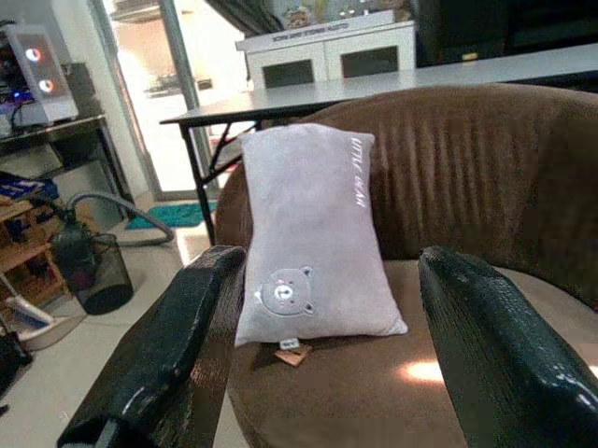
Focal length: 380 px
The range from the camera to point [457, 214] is 79.9 cm.
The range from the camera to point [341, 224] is 62.3 cm.
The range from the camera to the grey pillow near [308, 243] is 60.1 cm.
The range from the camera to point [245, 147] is 72.8 cm.
